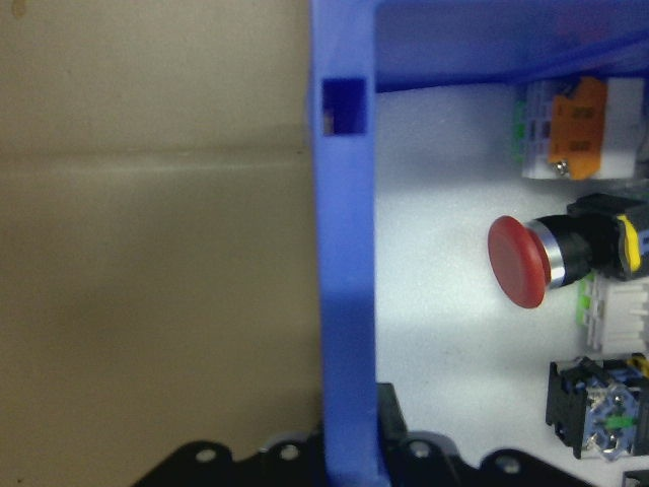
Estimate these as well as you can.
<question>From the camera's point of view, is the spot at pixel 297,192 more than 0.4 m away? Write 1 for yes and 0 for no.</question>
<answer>0</answer>
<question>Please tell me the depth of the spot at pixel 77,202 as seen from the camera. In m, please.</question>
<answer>0.250</answer>
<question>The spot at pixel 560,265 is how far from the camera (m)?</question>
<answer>0.188</answer>
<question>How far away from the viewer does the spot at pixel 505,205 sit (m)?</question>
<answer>0.217</answer>
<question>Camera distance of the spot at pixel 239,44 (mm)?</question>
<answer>237</answer>
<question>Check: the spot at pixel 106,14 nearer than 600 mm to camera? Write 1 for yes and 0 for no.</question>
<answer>1</answer>
